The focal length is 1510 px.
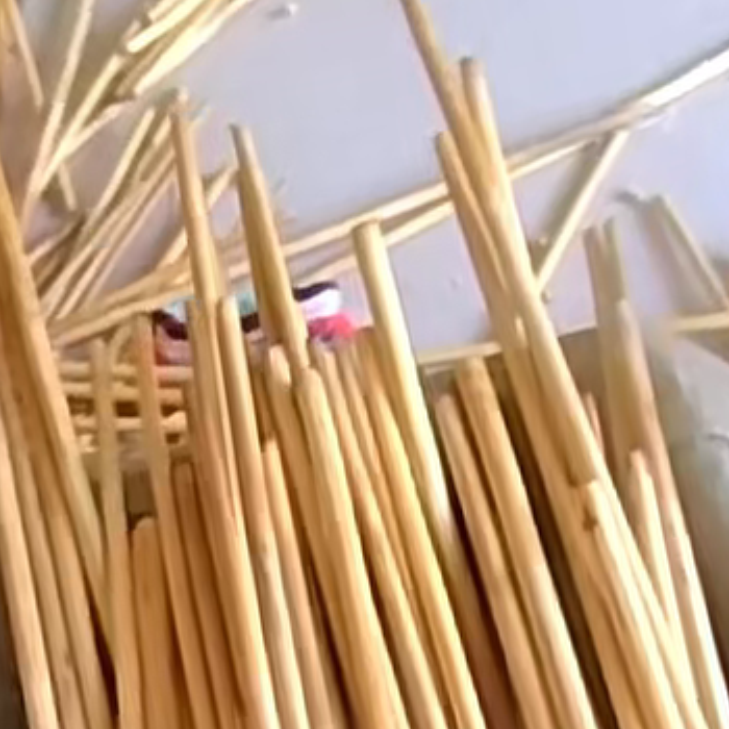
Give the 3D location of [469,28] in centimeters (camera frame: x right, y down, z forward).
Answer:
(7.8, -25.0, 115.1)

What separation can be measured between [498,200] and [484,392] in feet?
0.255

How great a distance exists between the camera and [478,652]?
512 mm

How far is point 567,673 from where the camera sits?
488mm

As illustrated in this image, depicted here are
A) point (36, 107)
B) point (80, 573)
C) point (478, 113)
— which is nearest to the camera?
point (80, 573)

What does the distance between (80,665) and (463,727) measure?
13.0 cm

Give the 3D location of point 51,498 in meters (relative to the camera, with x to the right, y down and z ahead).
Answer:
(-0.112, 0.048, 0.534)

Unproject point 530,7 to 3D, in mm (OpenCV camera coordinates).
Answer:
(124, -267, 1160)

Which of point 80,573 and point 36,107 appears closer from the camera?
point 80,573

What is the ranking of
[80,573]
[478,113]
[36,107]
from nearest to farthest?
[80,573]
[478,113]
[36,107]

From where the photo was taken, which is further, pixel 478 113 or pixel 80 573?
pixel 478 113

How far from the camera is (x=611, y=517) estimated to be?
0.512m

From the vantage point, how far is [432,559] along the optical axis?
0.517 meters

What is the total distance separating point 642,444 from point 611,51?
69.0 cm

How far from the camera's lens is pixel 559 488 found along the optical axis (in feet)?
1.745

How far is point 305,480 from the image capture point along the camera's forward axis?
0.519 metres

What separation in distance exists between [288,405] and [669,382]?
0.462ft

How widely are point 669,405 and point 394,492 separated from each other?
0.354 ft

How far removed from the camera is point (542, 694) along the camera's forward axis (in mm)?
488

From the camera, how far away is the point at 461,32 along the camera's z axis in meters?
1.152

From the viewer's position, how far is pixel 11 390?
558mm

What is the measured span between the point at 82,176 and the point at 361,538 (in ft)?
1.785
